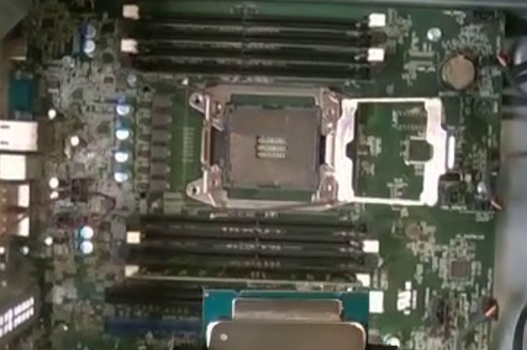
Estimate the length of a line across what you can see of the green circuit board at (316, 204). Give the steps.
Physical span ≈ 27.6 cm
Edge pixels: (51, 204), (497, 204)
Span in the image = 497 - 51 = 446 px
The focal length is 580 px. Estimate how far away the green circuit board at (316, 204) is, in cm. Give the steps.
Distance = focal length * physical span / span in the image = 580 * 27.6 / 446 = 35.9 cm
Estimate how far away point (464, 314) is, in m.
0.366
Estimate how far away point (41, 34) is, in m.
0.359
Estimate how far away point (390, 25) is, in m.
0.358
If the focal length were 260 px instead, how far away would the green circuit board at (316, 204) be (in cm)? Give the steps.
Distance = focal length * physical span / span in the image = 260 * 27.6 / 446 = 16.1 cm
